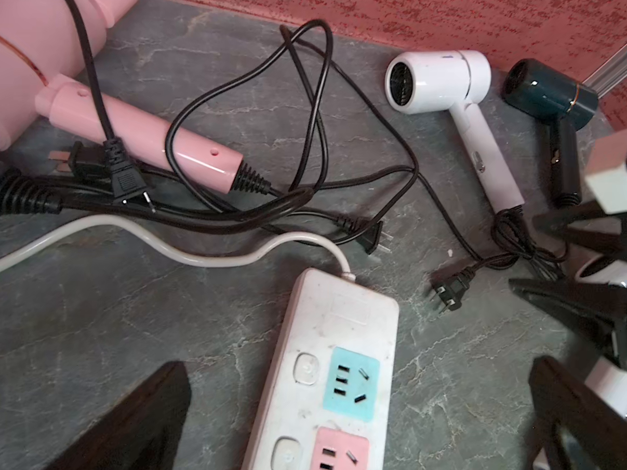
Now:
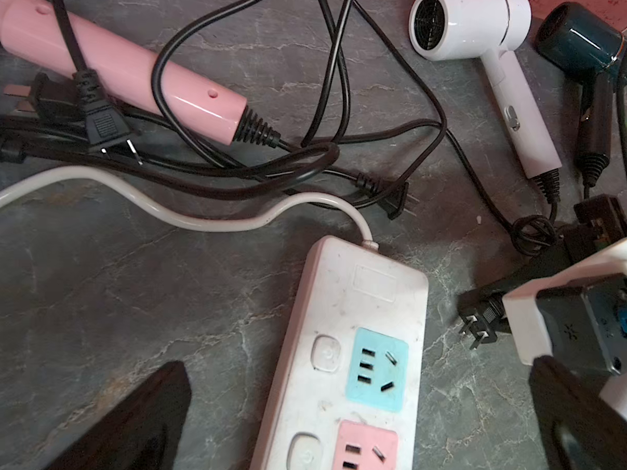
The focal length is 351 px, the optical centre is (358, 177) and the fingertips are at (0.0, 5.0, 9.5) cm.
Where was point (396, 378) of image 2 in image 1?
[368, 391]
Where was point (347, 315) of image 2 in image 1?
[325, 336]
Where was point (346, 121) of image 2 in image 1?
[326, 169]
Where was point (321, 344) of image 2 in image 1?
[302, 360]
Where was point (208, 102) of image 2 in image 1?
[210, 159]
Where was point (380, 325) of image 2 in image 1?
[354, 345]
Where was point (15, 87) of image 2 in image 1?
[57, 153]
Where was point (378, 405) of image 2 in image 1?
[352, 415]
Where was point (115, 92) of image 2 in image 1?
[136, 154]
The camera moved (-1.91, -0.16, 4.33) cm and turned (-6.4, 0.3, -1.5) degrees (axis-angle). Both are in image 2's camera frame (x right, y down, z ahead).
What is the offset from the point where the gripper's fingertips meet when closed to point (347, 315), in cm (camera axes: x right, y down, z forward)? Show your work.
Match in image 1: (325, 336)
Lens distortion: small
Corrected for the turn = (325, 336) rotated by (6.4, -0.3, 1.5) degrees = (321, 290)
Shift in x = 321 − 347 = -26 px
Pixels from centre = 321 − 358 = -37 px
Depth = (focal length × move right − pixels from centre × move ahead) ÷ shift = (351 × (-1.91) − (-37) × 4.33) ÷ (-26) = (-670.41 − (-160.21)) ÷ (-26) = -510.2 ÷ (-26) = 19.6 cm
Right of the camera ≈ -0.6 cm
Down from the camera ≈ 7.2 cm
From the fingertips = (right, down, depth) − fingertips = (-0.6, 7.2, 19.6) − (0.0, 5.0, 9.5) = (-0.6, 2.2, 10.1) cm
Between the fingers? no
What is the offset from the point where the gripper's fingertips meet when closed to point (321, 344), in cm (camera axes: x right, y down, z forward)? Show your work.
Match in image 1: (302, 360)
Lens distortion: small
Corrected for the turn = (302, 360) rotated by (6.4, -0.3, 1.5) degrees = (299, 311)
Shift in y = 311 − 344 = -33 px
Pixels from centre = 311 − 177 = 134 px
Depth = (focal length × move down − pixels from centre × move ahead) ÷ shift = (351 × (-0.16) − 134 × 4.33) ÷ (-33) = (-56.16 − 580.22) ÷ (-33) = -636.38 ÷ (-33) = 19.3 cm
Right of the camera ≈ -2.0 cm
Down from the camera ≈ 8.6 cm
From the fingertips = (right, down, depth) − fingertips = (-2.0, 8.6, 19.3) − (0.0, 5.0, 9.5) = (-2.0, 3.6, 9.8) cm
Between the fingers? no
